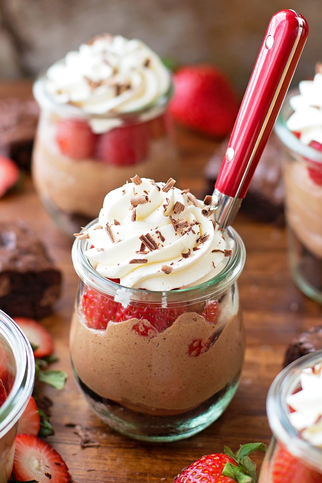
**Question:** How wide is the whole strawberry located at <204, 100>, so I know how far to open the claw? (in cm) Use a full sentence.
**Answer:** To grasp the whole strawberry located at <204, 100>, the gripper must open about 4.3 cm.

**Question:** Please work out how wide the no-bake cheesecake dessert located at <157, 312> is. (in cm) Use a full sentence.
**Answer:** To fit around the no-bake cheesecake dessert located at <157, 312>, the fingers should spread 6.1 cm.

**Question:** How wide do my fingers need to spread to hold the blurred background jar located at <99, 126>? (in cm) Use a full sentence.
**Answer:** The blurred background jar located at <99, 126> is roughly 7.6 cm across.

